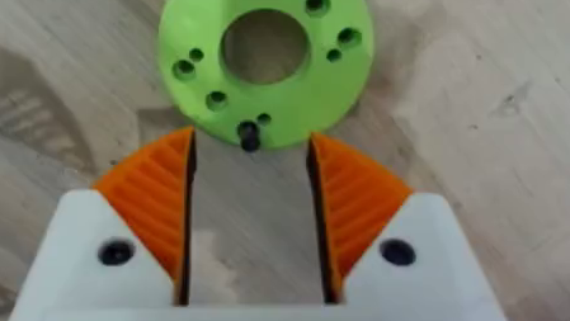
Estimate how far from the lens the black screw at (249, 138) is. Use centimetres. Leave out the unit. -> 19.5
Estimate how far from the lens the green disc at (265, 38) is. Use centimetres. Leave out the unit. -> 20.2
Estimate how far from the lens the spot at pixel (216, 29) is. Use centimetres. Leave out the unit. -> 18.1
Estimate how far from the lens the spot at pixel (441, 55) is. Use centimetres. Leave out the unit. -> 21.2
